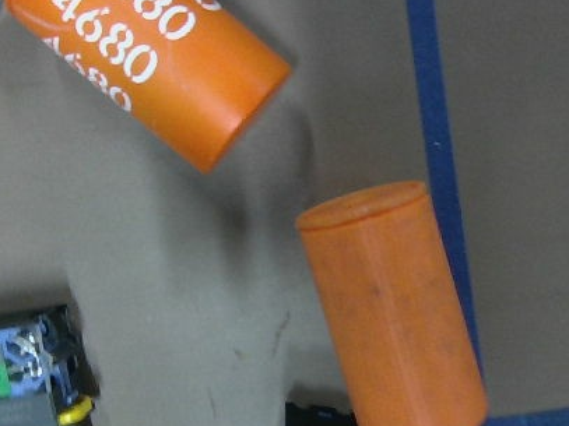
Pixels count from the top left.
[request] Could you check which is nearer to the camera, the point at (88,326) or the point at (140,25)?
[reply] point at (140,25)
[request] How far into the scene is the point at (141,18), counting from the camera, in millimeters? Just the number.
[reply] 191
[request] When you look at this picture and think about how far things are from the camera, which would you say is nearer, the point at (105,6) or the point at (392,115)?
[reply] point at (105,6)
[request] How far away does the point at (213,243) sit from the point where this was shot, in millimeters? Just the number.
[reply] 242
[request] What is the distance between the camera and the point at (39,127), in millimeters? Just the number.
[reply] 238
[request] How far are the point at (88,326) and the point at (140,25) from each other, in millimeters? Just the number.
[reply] 116
